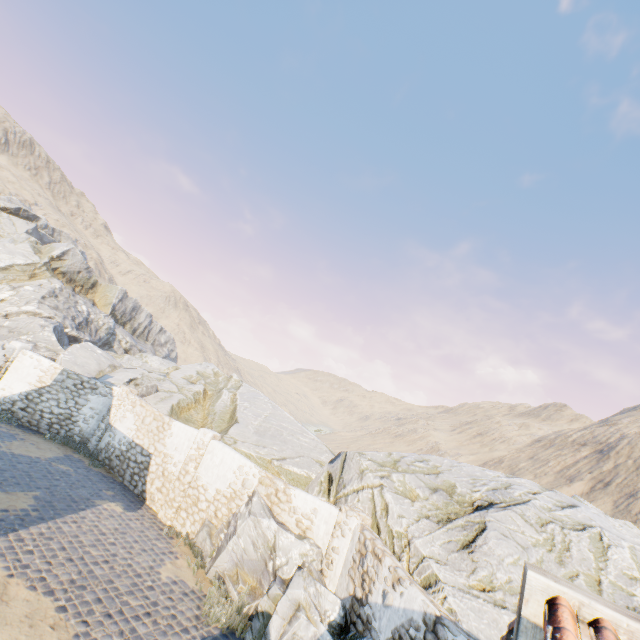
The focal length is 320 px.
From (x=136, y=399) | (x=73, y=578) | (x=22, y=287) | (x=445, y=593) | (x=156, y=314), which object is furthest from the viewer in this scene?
(x=156, y=314)

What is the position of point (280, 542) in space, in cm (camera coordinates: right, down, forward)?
(-109, 612, 880)

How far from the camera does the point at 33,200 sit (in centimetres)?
7062

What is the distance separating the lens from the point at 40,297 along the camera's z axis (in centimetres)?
2455

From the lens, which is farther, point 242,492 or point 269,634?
point 242,492

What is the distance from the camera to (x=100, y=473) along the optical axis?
515 inches

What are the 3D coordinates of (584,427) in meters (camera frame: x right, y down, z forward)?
(51.89, 21.09, 62.78)

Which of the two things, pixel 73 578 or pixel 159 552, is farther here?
pixel 159 552

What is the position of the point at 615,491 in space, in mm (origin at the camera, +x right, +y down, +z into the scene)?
(31483, 18272, 34094)

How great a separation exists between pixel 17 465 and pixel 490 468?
194 ft

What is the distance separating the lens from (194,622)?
23.6 feet

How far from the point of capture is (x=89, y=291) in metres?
35.6

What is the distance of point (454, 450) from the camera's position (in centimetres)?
6669

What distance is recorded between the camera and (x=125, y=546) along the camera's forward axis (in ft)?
29.3

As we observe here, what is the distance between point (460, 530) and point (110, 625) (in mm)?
8311

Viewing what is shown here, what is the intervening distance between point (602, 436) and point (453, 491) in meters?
54.7

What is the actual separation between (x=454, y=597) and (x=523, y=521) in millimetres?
4676

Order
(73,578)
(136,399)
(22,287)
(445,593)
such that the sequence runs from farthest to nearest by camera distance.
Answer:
1. (22,287)
2. (136,399)
3. (73,578)
4. (445,593)

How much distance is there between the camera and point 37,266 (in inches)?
1221

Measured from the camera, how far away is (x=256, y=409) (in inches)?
764

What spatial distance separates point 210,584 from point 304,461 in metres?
5.94

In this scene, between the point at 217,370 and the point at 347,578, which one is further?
the point at 217,370

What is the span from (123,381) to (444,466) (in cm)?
1642
